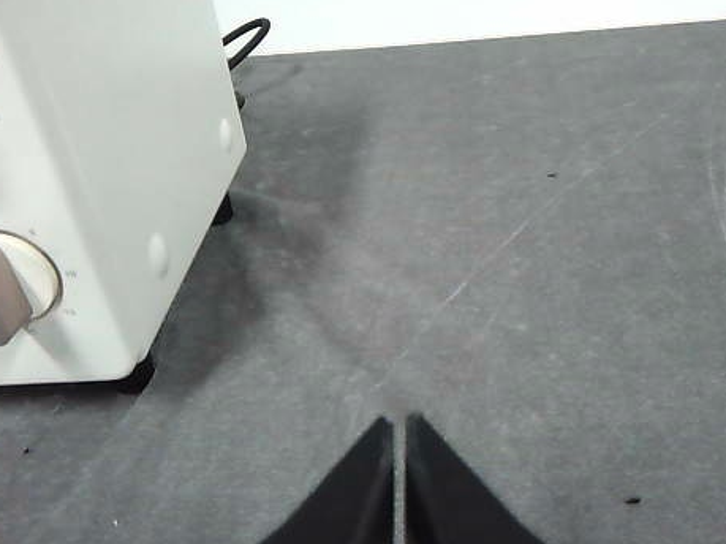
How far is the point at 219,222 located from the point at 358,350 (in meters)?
0.15

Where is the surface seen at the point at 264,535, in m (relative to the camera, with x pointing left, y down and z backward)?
(0.033, 0.090, -0.247)

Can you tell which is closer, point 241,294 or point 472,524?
point 472,524

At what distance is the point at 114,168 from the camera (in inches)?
10.56

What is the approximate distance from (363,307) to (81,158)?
0.15 metres

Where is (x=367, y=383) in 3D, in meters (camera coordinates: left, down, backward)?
(-0.002, 0.047, -0.303)

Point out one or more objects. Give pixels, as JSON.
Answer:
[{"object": "black power cable", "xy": [245, 51]}]

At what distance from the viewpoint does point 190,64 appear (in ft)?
1.16

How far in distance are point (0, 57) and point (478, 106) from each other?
15.12 inches

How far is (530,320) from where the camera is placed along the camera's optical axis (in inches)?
12.74

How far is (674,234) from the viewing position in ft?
1.21

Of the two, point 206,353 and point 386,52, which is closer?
point 206,353

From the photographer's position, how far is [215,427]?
0.956ft

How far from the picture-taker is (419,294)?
0.35 meters

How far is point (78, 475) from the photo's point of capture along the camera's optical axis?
0.916 feet

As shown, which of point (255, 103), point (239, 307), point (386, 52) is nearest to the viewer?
point (239, 307)

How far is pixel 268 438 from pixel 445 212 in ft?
0.61

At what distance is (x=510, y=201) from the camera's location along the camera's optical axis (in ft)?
1.36
